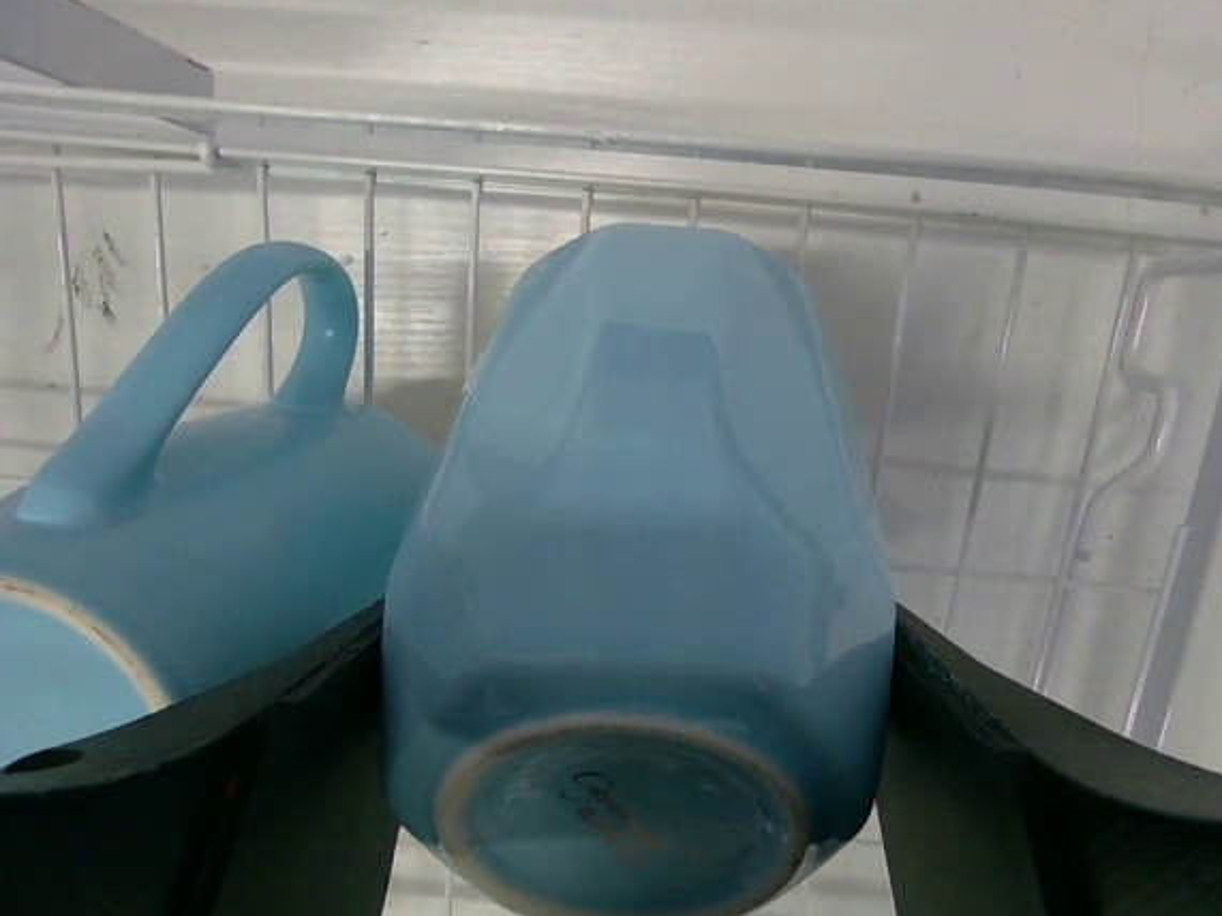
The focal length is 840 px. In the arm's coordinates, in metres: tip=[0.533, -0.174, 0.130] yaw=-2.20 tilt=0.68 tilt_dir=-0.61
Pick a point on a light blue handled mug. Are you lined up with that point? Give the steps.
Light blue handled mug: pixel (638, 602)
Where the gripper would land if lowered vertically: (648, 612)
Error right in the picture ≈ 0.001 m
Error up in the picture ≈ 0.017 m
Picture right, in the arm's axes = (cos(yaw), sin(yaw)) = (cos(-2.20), sin(-2.20)) = (-0.589, -0.808)
Picture up, in the arm's axes = (-sin(yaw), cos(yaw)) = (0.808, -0.589)
Move = error right × picture right + error up × picture up = 0.001 × (-0.589, -0.808) + 0.017 × (0.808, -0.589) = (0.013, -0.011) m
Target = tip + move = (0.533, -0.174) + (0.013, -0.011) = (0.546, -0.185) m
Distance to move = √(0.013² + (-0.011)²) = 0.017 m
Lined up (within 0.02 m)? 0.017 < 0.02, so yes
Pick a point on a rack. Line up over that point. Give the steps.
Rack: pixel (1058, 341)
Where the gripper would land if lowered vertically: (648, 612)
Error right in the picture ≈ 0.113 m
Error up in the picture ≈ 0.049 m
Picture right, in the arm's axes = (cos(yaw), sin(yaw)) = (cos(-2.20), sin(-2.20)) = (-0.589, -0.808)
Picture up, in the arm's axes = (-sin(yaw), cos(yaw)) = (0.808, -0.589)
Move = error right × picture right + error up × picture up = 0.113 × (-0.589, -0.808) + 0.049 × (0.808, -0.589) = (-0.027, -0.120) m
Target = tip + move = (0.533, -0.174) + (-0.027, -0.120) = (0.506, -0.294) m
Distance to move = √((-0.027)² + (-0.120)²) = 0.123 m
Lined up before the move (within 0.02 m)? 0.123 ≥ 0.02, so no
